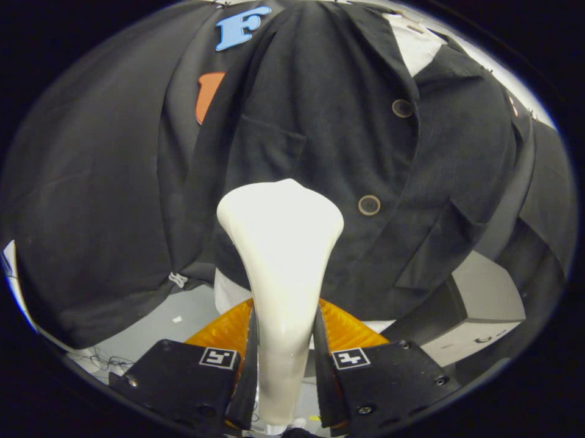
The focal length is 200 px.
Query: From the camera, how far is the spot at (287, 283)? A rough figure will do. Don't use digits.
Result: twelve centimetres
Query: What distance is there between the spot at (158, 222) and the spot at (268, 352)? A rough figure will do. Don't use digits.
Result: ninety-four centimetres
Query: Depth estimate for the spot at (371, 216), please. A rough figure will do. Don't use digits.
Result: eighteen centimetres
Query: What's the camera depth reading for the spot at (354, 239)? A rough figure will do. Don't use digits.
Result: twenty centimetres
Query: Work out whether the spot at (421, 227) or the spot at (158, 222) is the more distant one.
Result: the spot at (158, 222)
Query: What's the range from the camera to the spot at (268, 352)? A rough figure will do. Don't use digits.
Result: nine centimetres
